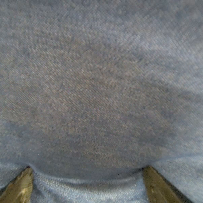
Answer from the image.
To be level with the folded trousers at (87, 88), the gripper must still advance 1.3 centimeters.
